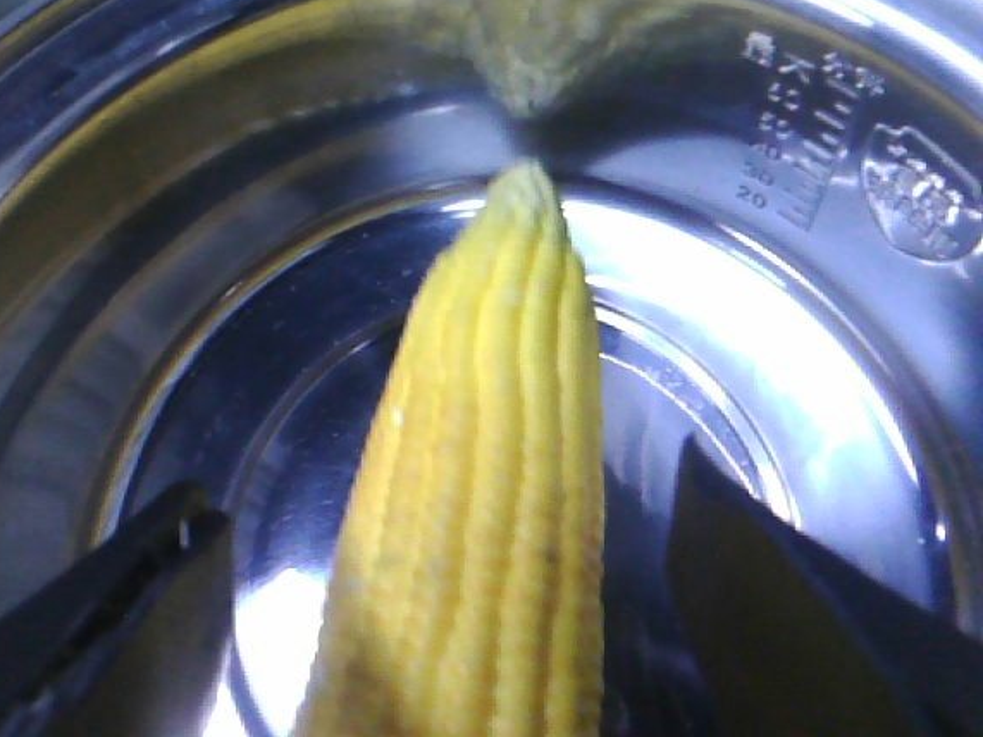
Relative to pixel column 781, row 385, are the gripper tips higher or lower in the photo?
lower
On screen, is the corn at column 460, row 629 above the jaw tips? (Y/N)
N
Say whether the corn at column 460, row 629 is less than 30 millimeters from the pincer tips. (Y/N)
Y
